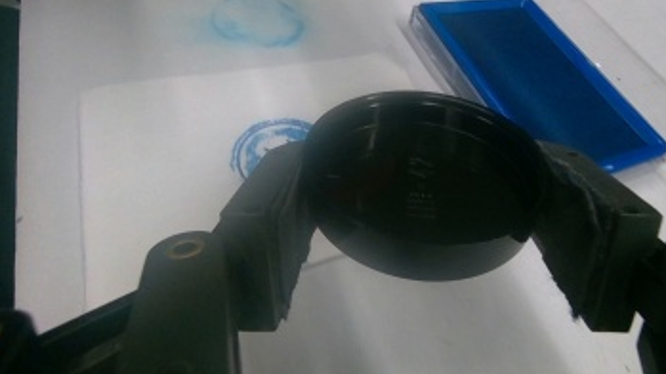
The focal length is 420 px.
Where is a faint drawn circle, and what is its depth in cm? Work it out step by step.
Position in the image: (254, 20)
Endpoints: (214, 11), (305, 27)
Size in the image = sqrt((305 - 214)^2 + (27 - 11)^2) = 92 px
True size: about 4.8 cm
Depth = focal length * true size / size in the image = 420 * 4.8 / 92 = 21.9 cm
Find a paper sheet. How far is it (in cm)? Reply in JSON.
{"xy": [163, 126], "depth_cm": 17.4}
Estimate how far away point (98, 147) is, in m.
0.163
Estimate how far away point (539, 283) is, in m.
0.168
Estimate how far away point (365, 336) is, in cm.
14.2
